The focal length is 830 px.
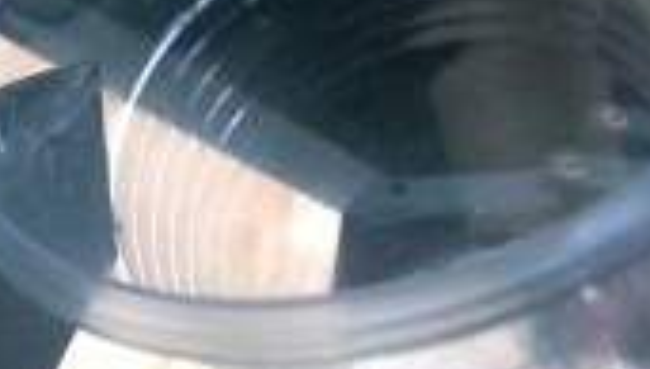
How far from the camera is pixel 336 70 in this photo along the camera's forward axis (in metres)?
0.138

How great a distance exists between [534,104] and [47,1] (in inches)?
3.12

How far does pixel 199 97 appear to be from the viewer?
126 mm

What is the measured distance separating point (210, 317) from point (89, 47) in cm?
5.5

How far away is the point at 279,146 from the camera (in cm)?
14.1

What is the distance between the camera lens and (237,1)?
0.415 ft

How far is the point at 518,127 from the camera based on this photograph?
140mm

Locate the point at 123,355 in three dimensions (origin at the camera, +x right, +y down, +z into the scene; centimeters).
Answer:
(-7.7, 6.5, 32.7)

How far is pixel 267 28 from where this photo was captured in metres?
0.131

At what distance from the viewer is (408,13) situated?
13.3 cm

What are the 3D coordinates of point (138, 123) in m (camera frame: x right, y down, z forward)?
(-0.025, -0.008, 0.112)

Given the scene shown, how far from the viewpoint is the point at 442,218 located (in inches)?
5.47

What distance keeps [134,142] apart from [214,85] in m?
0.023

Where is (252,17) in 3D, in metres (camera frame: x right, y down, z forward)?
(-0.011, -0.027, 0.129)

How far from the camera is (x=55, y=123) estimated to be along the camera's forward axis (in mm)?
89
